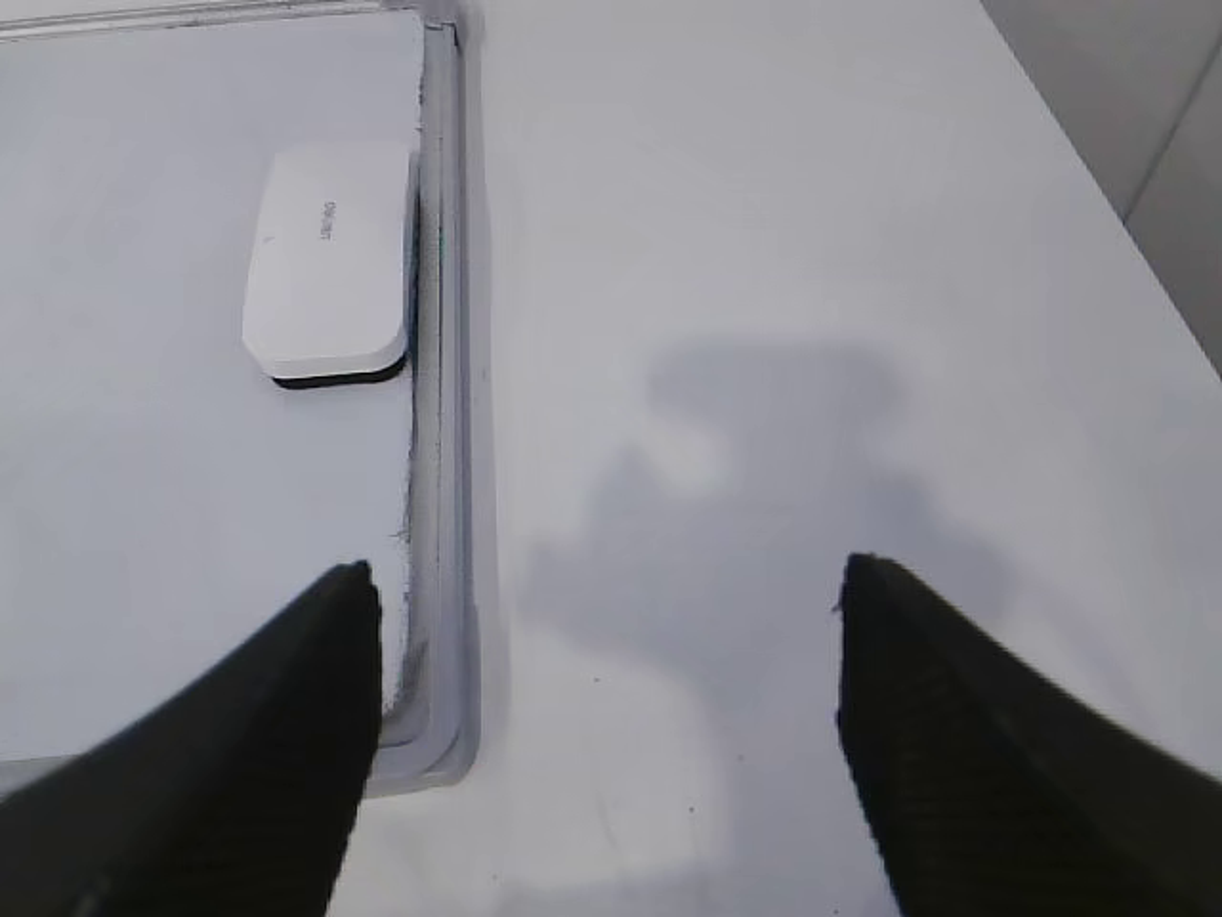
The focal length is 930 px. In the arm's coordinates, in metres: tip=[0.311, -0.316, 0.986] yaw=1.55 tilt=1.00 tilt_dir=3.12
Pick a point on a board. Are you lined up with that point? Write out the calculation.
Board: pixel (153, 478)
Where the gripper would land if it went straight down: (603, 859)
Offset right in the picture ~ -0.171 m
Offset up in the picture ~ 0.138 m
Picture right, in the arm's axes = (cos(yaw), sin(yaw)) = (cos(1.55), sin(1.55)) = (0.021, 1.000)
Picture up, in the arm's axes = (-sin(yaw), cos(yaw)) = (-1.000, 0.021)
Move = offset right * picture right + offset up * picture up = -0.171 * (0.021, 1.000) + 0.138 * (-1.000, 0.021) = (-0.142, -0.168) m
Target = tip + move = (0.311, -0.316) + (-0.142, -0.168) = (0.169, -0.484) m
Length of the move = sqrt((-0.142)**2 + (-0.168)**2) = 0.220 m
Lined up (within 0.02 m)? 0.220 >= 0.02, so no
